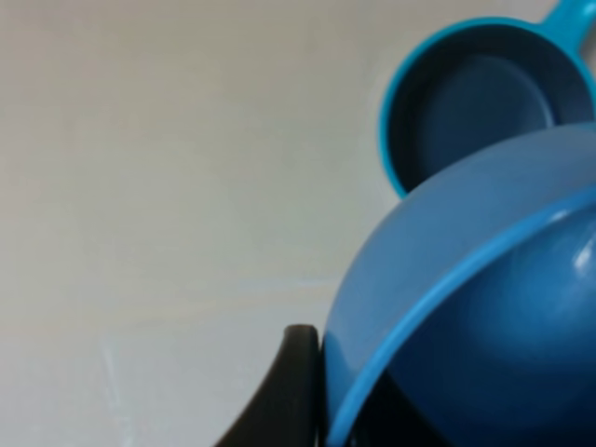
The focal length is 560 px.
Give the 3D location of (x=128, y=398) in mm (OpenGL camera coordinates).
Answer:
(-122, -120, -398)

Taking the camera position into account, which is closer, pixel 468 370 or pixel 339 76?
pixel 468 370

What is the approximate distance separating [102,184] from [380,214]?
18.8cm

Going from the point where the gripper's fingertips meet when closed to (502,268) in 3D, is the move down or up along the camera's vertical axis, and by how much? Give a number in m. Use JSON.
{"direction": "up", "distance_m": 0.020}

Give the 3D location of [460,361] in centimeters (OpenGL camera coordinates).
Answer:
(4.1, -3.5, -14.8)

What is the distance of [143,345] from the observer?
0.393 metres

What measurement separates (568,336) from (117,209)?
0.312 m

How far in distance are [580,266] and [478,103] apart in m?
0.234

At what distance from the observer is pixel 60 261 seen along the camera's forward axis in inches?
15.51

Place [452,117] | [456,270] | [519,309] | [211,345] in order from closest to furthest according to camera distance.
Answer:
[456,270] → [519,309] → [452,117] → [211,345]

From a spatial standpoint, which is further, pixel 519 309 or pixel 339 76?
pixel 339 76

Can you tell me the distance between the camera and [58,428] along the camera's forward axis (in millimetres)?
405

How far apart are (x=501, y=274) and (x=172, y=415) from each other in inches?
12.40

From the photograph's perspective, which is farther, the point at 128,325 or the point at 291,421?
the point at 128,325

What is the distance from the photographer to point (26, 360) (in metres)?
0.403

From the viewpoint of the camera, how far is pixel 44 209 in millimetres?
391

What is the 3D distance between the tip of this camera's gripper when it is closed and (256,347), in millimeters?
269

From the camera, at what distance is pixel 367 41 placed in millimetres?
357

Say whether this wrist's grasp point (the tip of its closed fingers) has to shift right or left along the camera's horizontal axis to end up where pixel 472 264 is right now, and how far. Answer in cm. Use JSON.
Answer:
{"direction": "right", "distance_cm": 2.0}

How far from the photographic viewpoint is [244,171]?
0.374 meters

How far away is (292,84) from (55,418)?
0.287 meters

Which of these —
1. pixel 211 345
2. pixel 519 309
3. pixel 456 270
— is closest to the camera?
pixel 456 270

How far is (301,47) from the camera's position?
36.2cm

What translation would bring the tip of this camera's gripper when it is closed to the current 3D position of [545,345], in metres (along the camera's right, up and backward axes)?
(0.059, 0.000, -0.023)

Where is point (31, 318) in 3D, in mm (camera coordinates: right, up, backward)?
(-191, -64, -400)

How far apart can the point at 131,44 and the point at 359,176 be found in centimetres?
17.3

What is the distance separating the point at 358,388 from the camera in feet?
0.282
